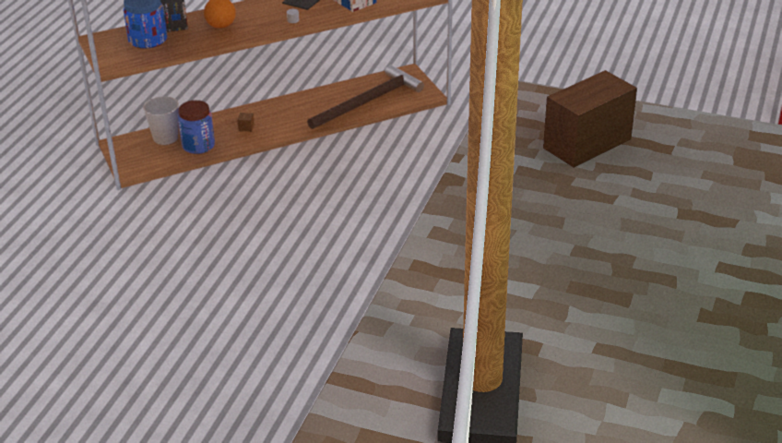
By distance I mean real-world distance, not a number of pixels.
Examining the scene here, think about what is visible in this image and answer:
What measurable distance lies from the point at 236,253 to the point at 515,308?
1.586 m

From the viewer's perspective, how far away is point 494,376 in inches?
33.46

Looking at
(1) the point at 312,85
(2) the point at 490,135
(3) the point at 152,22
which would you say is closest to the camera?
(2) the point at 490,135

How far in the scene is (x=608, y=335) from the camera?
921 millimetres

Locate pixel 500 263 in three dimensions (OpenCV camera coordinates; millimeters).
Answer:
(70, 27, 789)

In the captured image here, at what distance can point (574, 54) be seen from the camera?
10.112 ft

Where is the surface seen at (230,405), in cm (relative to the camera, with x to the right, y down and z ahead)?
(-28.0, 32.0, 214.7)

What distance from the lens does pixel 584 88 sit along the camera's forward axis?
43.07 inches

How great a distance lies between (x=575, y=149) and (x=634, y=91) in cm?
7.6

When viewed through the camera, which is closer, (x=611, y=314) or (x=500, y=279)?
(x=500, y=279)

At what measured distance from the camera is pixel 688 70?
3013 mm

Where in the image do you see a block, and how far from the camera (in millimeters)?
(589, 118), 1071 millimeters

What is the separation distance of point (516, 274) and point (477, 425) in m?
0.181

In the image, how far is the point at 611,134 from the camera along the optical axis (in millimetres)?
1104

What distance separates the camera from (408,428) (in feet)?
2.790

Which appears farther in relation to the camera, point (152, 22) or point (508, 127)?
point (152, 22)

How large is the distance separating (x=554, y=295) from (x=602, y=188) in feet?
0.494

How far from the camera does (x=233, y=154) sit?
2.736 meters
